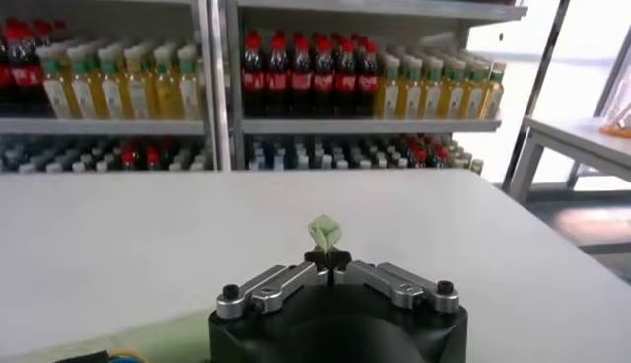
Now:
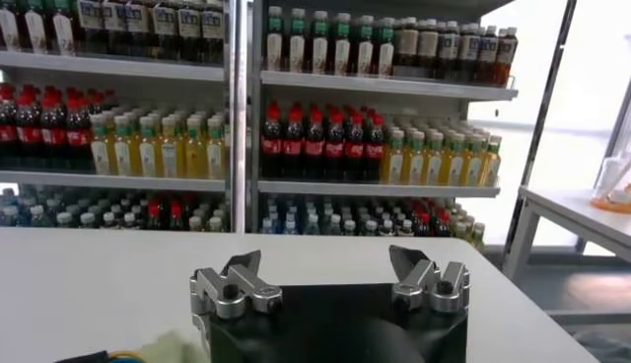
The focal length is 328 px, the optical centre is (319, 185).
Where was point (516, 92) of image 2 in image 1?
[525, 9]
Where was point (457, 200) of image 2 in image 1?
[454, 137]
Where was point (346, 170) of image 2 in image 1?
[337, 105]
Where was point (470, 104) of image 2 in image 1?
[471, 29]
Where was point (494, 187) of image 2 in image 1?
[495, 120]
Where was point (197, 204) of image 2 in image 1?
[177, 150]
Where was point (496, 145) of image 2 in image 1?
[499, 73]
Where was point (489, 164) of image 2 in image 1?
[491, 94]
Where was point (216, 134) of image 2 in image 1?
[189, 68]
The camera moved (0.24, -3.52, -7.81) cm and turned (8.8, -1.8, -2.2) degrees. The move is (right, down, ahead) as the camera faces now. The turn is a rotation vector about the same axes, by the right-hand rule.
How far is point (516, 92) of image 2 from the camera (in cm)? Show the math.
Same point in image 1: (525, 9)
Lens distortion: small
Corrected for the turn = (525, 9) rotated by (-8.8, 1.8, 2.2) degrees = (531, 74)
Disparity in y = 74 - 92 = -18 px
Pixels from centre = 74 - 185 = -111 px
Depth = (focal length * move down - pixels from centre * move ahead) / disparity = (328 * (-3.52) - (-111) * (-7.81)) / (-18) = (-1154.56 - 866.91) / (-18) = -2021.47 / (-18) = 112.3 cm
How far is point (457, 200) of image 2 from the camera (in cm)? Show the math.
Same point in image 1: (454, 137)
Lens distortion: small
Corrected for the turn = (454, 137) rotated by (-8.8, 1.8, 2.2) degrees = (466, 193)
Disparity in x = 466 - 457 = 9 px, too small to triangulate
Depth ≈ 182.3 cm
